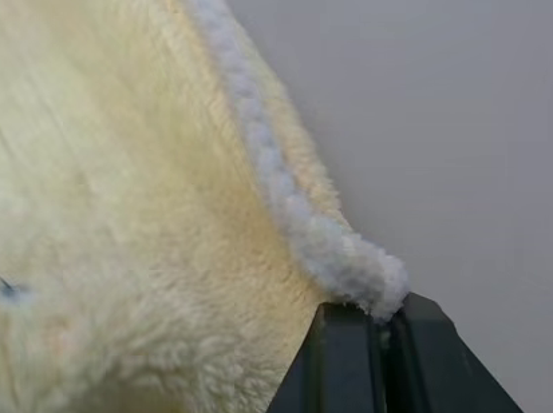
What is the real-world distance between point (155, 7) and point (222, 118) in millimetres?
39

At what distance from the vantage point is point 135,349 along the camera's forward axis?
8.9 cm

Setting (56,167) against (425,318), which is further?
(56,167)

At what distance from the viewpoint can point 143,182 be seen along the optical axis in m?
0.115

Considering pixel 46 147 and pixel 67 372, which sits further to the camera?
pixel 46 147

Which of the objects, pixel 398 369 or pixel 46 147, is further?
pixel 46 147

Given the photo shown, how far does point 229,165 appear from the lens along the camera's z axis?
0.112 meters

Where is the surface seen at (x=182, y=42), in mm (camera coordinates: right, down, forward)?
(-21, -37, 124)

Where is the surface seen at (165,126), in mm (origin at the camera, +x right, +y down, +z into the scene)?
(-25, -18, 123)

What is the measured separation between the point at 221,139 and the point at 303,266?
38 millimetres

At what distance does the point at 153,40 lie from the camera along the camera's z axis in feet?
0.429

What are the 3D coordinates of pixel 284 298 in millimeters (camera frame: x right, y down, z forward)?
(2, 17, 94)

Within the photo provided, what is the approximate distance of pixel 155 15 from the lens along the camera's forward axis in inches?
5.17

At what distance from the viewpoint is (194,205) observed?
0.111 metres

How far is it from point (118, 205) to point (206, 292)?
0.093 ft

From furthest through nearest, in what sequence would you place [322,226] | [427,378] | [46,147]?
[46,147] → [322,226] → [427,378]

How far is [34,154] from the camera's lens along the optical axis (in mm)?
121

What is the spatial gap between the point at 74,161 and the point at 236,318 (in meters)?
0.054

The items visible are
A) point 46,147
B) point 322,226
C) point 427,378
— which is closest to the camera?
point 427,378

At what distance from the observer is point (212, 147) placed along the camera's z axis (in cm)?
11.5

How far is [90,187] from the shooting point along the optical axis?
0.374 ft

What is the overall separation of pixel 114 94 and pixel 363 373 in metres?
0.093
